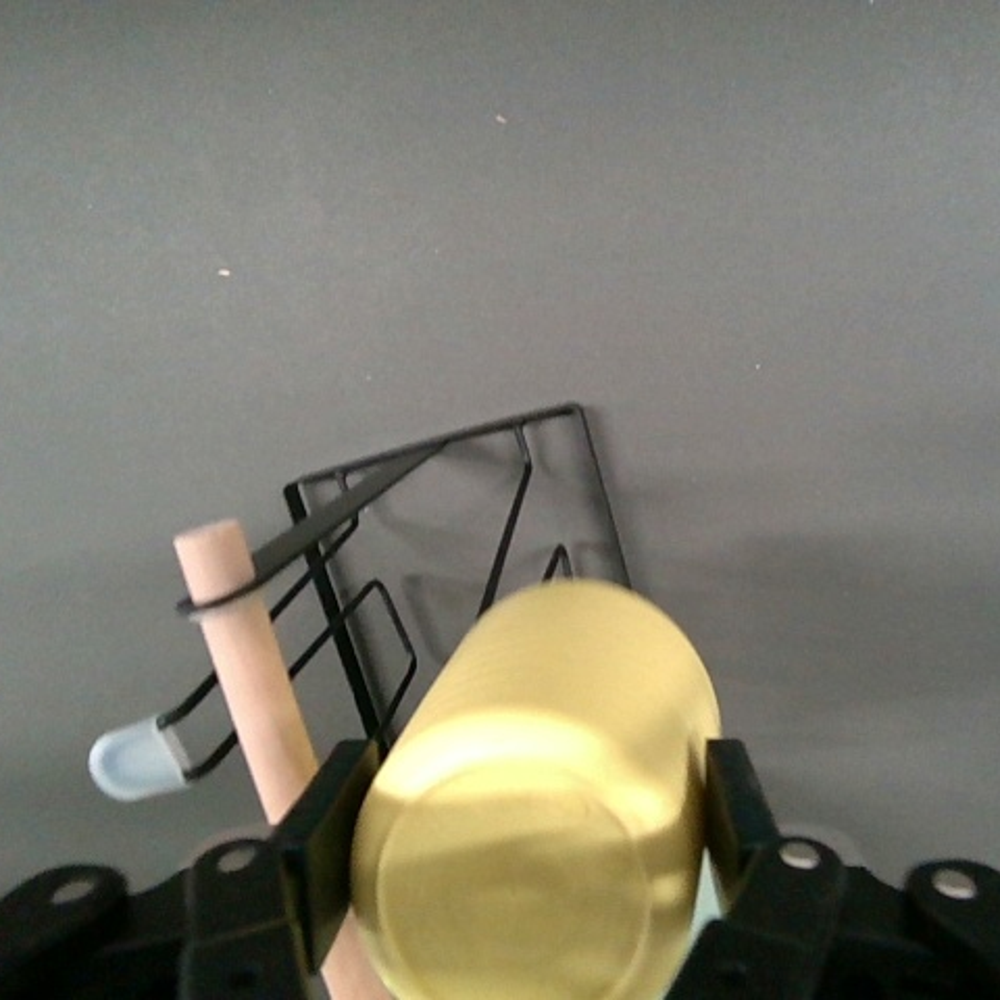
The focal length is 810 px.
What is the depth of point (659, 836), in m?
0.125
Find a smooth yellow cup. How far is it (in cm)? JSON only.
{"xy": [532, 834], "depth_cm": 12.3}
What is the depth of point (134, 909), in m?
0.108
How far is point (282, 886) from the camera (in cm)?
10.7
